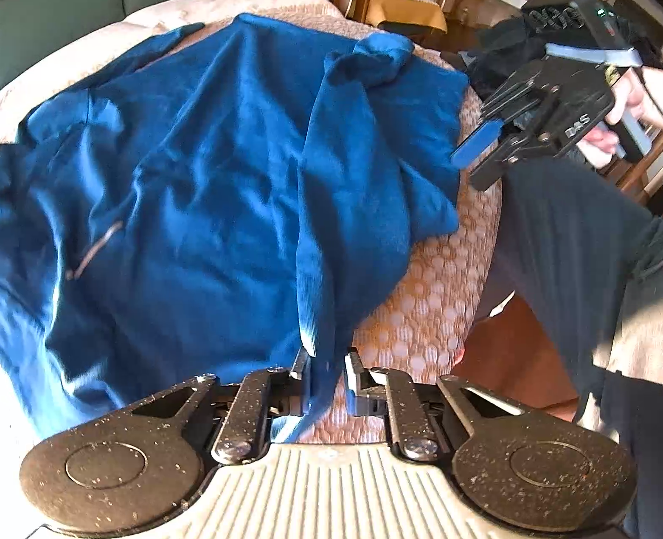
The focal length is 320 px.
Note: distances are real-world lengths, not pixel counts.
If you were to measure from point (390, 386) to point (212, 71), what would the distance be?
16.79 inches

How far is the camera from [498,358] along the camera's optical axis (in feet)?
2.67

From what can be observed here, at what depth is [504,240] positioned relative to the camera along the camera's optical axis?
0.38 metres

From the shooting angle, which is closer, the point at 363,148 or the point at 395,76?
the point at 363,148

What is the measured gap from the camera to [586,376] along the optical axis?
248mm

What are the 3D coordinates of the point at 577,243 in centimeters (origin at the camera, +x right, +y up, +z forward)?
(27.9, 3.2, 28.0)

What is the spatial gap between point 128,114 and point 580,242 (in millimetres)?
544

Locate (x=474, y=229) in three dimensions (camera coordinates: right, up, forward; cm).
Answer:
(13.4, 3.8, 27.6)

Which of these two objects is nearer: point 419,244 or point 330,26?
point 419,244

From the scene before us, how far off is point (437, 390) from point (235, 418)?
5.8cm

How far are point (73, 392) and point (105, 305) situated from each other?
2.96 inches

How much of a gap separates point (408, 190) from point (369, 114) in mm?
97

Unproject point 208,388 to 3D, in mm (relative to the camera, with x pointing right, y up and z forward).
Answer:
(-35, -33, 81)

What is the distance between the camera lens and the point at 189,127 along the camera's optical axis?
28.3 centimetres

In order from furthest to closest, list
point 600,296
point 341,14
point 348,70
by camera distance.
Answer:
point 341,14, point 348,70, point 600,296

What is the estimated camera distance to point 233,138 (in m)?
0.28

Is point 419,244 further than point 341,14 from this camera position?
No

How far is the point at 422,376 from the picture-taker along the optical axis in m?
0.19

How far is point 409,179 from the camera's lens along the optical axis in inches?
10.42

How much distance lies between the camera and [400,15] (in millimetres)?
1189

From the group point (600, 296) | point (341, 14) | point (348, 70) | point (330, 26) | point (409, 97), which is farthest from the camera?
point (341, 14)

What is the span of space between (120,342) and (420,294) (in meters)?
0.21

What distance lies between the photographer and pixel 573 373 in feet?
0.90
